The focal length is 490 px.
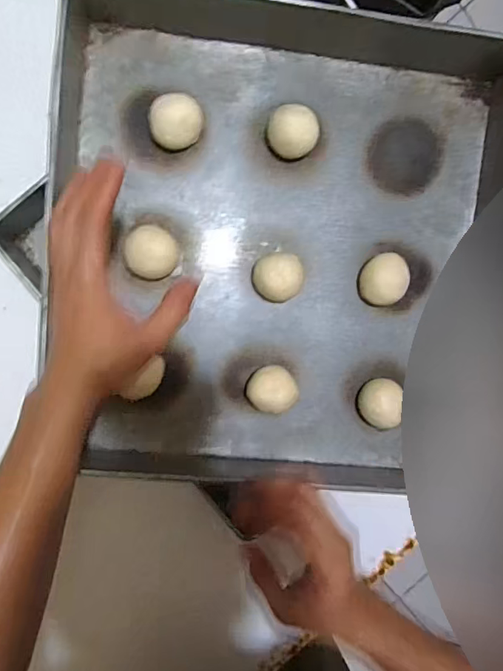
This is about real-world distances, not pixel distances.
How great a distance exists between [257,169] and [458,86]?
213 millimetres

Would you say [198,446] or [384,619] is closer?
[384,619]

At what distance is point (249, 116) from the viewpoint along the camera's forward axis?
475mm

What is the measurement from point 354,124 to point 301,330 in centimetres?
20.5

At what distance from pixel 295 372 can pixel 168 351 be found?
5.10 inches

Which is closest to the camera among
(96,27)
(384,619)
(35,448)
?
(35,448)

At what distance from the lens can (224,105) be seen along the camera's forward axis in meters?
0.471

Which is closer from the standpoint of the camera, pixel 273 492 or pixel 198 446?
pixel 273 492

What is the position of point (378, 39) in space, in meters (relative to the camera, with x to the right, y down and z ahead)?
(0.138, -0.321, 0.553)

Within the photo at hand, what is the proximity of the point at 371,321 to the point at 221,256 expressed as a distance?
0.544ft

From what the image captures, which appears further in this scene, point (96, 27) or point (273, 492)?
point (96, 27)

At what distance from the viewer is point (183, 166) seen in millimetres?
469

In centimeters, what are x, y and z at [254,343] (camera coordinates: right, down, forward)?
(0.2, 0.8, 49.1)

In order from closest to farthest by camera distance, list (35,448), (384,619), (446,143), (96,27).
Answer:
(35,448) → (384,619) → (96,27) → (446,143)

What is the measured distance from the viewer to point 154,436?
476mm

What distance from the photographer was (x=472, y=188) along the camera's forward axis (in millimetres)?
506

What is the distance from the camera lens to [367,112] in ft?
1.595

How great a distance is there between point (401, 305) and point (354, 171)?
5.57 inches

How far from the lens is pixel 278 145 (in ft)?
1.518

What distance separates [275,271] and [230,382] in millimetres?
120

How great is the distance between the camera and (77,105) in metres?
0.451

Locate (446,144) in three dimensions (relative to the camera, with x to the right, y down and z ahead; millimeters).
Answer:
(192, -188, 500)

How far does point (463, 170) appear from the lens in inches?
19.87
